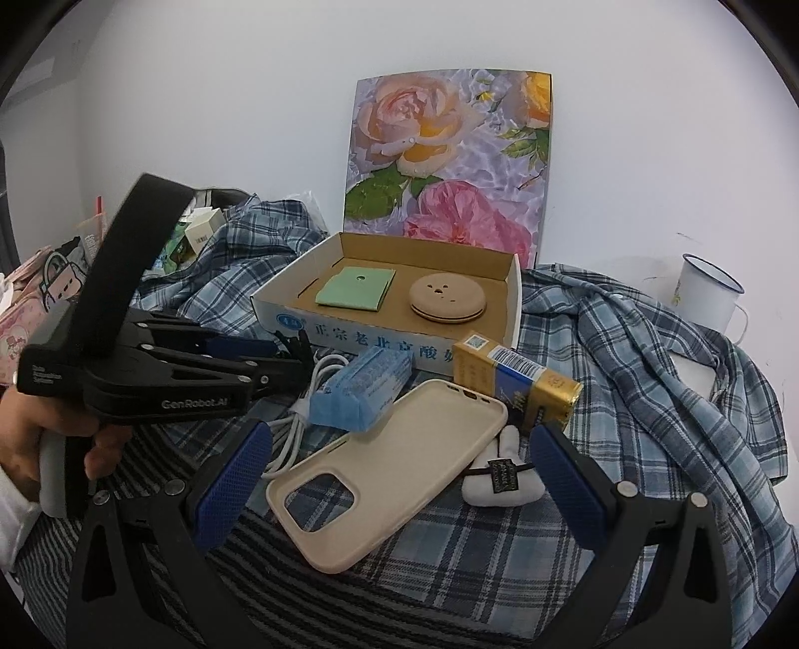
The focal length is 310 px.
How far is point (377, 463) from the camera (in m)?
0.167
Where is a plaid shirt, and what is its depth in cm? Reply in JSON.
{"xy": [649, 375], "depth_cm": 20.5}
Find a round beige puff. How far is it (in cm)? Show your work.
Pixel: (447, 298)
Opposite edges: (409, 298), (485, 298)
Size in the image = 485 - 409 = 76 px
Physical size ≈ 7.9 cm
Distance from the camera = focal length * physical size / size in the image = 310 * 7.9 / 76 = 32.2 cm
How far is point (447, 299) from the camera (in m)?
0.307
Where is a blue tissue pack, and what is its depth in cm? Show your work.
Pixel: (365, 390)
Opposite edges: (344, 366), (381, 415)
Size in the image = sqrt((381 - 344)^2 + (415 - 366)^2) = 61 px
Physical size ≈ 4.0 cm
Distance from the camera = focal length * physical size / size in the image = 310 * 4.0 / 61 = 20.3 cm
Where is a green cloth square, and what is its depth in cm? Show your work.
Pixel: (357, 288)
Opposite edges: (324, 284), (386, 291)
Size in the image = sqrt((386 - 324)^2 + (291 - 284)^2) = 62 px
Physical size ≈ 7.4 cm
Distance from the camera = focal length * physical size / size in the image = 310 * 7.4 / 62 = 37.0 cm
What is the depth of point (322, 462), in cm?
17.4
